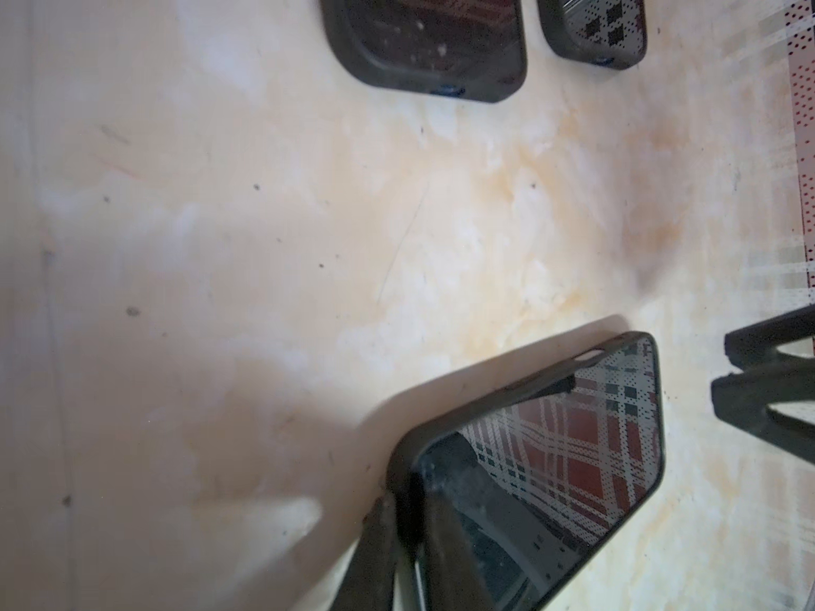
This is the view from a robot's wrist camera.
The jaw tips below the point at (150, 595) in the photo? no
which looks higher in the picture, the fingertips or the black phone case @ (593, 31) the black phone case @ (593, 31)
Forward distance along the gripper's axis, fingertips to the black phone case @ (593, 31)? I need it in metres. 0.123 m
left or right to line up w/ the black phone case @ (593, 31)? right
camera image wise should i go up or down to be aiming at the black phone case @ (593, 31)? up
